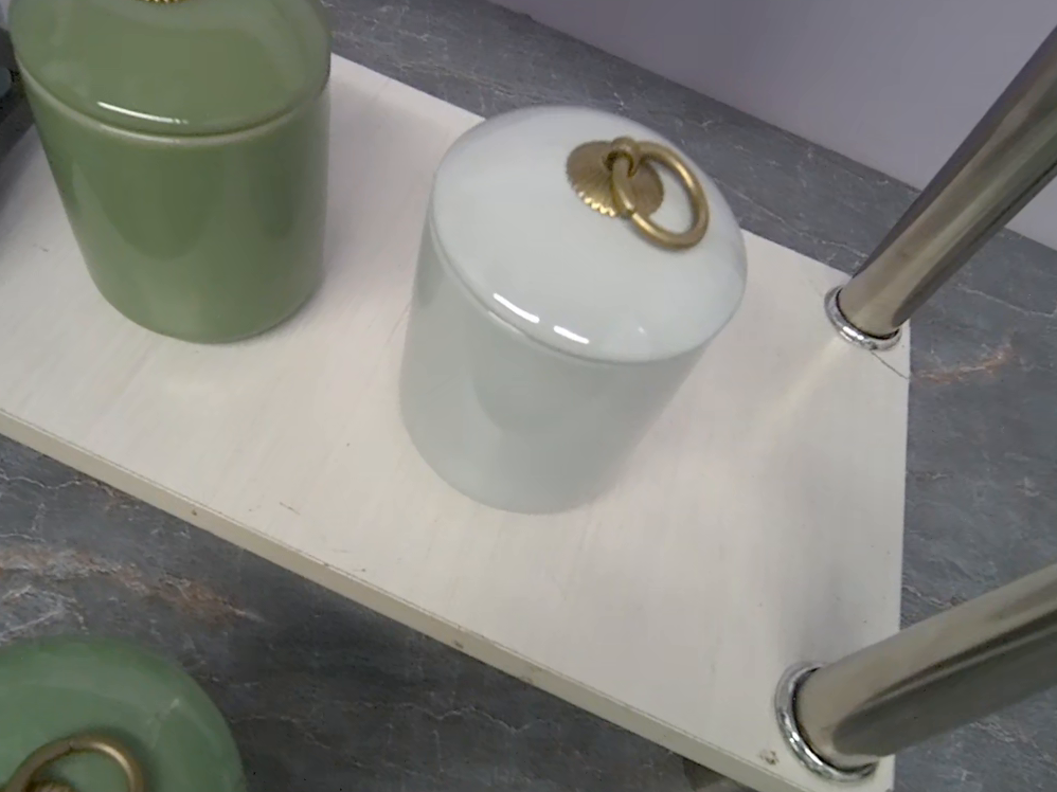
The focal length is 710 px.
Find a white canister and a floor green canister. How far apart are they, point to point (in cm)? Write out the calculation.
White canister: at (578, 286), depth ≈ 14.7 cm
Floor green canister: at (168, 35), depth ≈ 16.0 cm
Offset in the image plane ≈ 10.6 cm
Depth offset = 16.0 - 14.7 = 1.3 cm
Straight-line distance = √(offset in the image plane² + depth offset²) = √(10.6² + 1.3²) = 10.7 cm
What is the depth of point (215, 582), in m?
0.26
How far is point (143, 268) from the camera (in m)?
0.20
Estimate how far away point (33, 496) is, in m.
0.26
